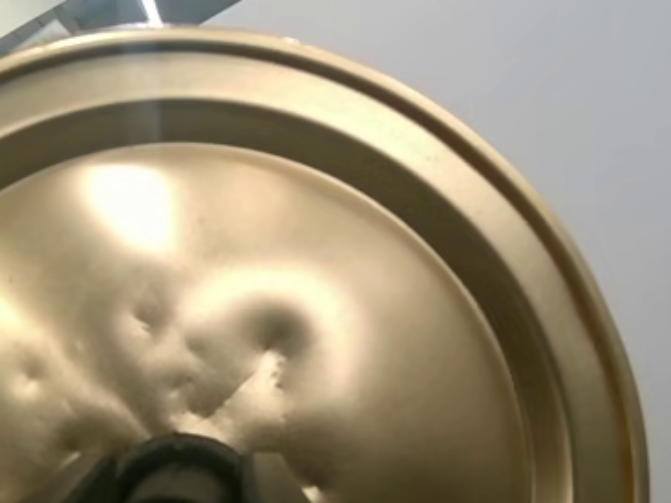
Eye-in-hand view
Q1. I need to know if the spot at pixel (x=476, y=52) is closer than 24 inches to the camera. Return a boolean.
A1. True

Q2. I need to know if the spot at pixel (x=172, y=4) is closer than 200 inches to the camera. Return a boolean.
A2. True

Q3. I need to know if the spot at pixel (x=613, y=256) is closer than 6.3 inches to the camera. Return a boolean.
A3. False

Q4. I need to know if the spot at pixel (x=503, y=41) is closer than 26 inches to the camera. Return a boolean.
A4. True

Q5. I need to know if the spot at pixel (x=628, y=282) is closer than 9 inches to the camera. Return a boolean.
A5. False

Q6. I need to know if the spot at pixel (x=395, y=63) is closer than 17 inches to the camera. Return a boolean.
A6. True

